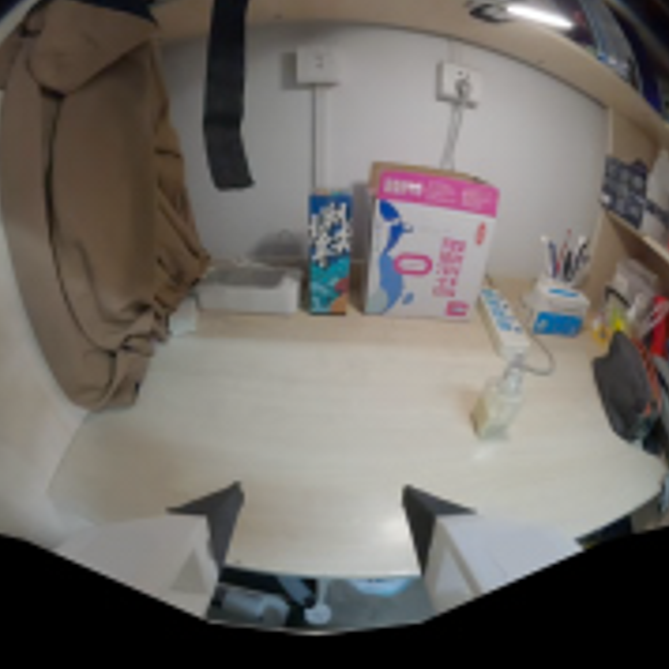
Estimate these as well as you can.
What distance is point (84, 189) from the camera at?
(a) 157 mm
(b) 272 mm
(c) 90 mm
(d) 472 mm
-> b
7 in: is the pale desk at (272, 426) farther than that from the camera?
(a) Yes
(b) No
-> a
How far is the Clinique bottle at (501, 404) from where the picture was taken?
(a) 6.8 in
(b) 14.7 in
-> b
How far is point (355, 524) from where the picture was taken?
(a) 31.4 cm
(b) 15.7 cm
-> a
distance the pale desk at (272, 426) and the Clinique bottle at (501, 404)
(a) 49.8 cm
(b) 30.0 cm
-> b
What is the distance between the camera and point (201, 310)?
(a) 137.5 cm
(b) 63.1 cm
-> b
